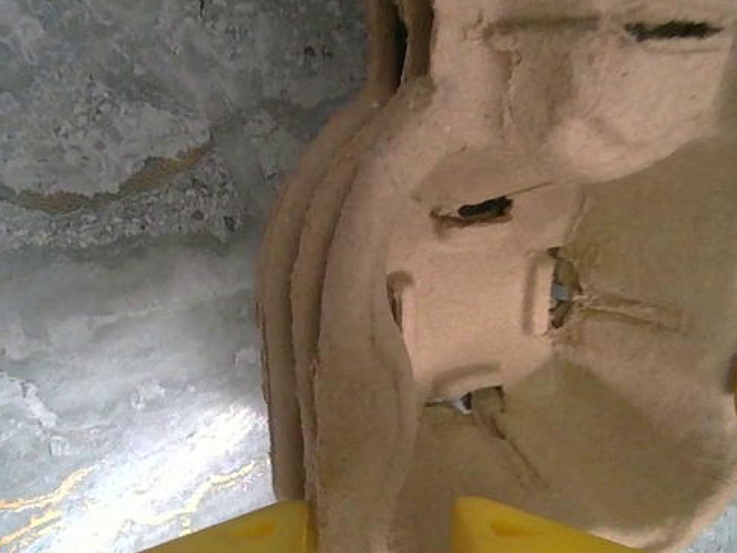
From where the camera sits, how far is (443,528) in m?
0.109

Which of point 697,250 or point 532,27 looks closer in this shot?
point 532,27

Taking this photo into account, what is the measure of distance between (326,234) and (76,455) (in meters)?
0.086

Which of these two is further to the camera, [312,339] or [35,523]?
[35,523]

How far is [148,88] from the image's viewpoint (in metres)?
0.113

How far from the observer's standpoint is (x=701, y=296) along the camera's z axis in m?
0.121

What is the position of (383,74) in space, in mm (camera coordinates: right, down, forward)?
(2, -30, 90)

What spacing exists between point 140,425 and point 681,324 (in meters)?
0.119

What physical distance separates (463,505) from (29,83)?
102 millimetres

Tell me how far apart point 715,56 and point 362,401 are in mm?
72

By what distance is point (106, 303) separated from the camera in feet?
0.391

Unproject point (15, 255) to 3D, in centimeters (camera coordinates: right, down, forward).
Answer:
(-6.6, -0.4, 11.0)

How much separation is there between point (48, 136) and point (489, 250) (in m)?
0.091

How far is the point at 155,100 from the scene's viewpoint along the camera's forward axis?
11.4 cm

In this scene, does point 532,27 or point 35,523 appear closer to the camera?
point 532,27

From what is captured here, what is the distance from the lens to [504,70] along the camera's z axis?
8.4cm

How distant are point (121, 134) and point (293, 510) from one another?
0.077 m

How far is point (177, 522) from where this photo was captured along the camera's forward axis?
13.7 centimetres

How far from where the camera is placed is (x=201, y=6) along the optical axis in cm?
11.4

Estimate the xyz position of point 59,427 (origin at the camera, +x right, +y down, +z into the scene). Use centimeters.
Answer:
(-6.4, 3.1, 12.1)

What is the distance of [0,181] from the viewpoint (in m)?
0.107
